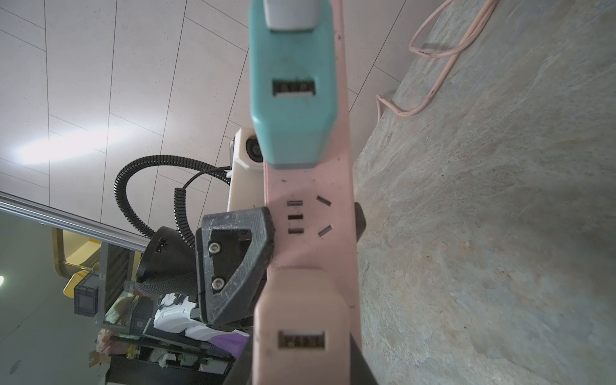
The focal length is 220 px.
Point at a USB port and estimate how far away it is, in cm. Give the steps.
Location: (283, 87)
Opposite edges: (272, 88), (315, 88)
Size in the image = 315 - 272 = 43 px
Physical size: about 1.3 cm
Depth = focal length * physical size / size in the image = 220 * 1.3 / 43 = 6.7 cm
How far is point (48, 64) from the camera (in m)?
0.458
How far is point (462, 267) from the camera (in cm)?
20.2
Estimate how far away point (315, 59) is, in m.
0.064
